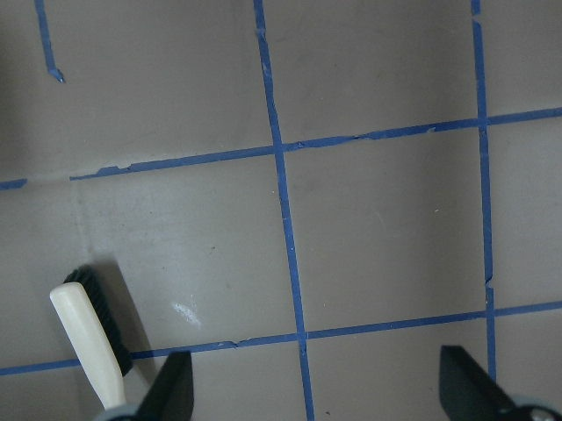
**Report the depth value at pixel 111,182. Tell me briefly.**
The distance between the lens and pixel 111,182 is 48.1 cm.

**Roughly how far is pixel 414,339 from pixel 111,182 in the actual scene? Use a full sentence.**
Measured point to point, pixel 414,339 and pixel 111,182 are 41.7 cm apart.

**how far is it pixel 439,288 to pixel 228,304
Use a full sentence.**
In the real scene, pixel 439,288 and pixel 228,304 are separated by 26.1 cm, point to point.

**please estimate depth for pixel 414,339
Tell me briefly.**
Pixel 414,339 is at a depth of 51.6 cm.

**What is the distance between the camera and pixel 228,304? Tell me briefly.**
The scene depth at pixel 228,304 is 50.8 cm.

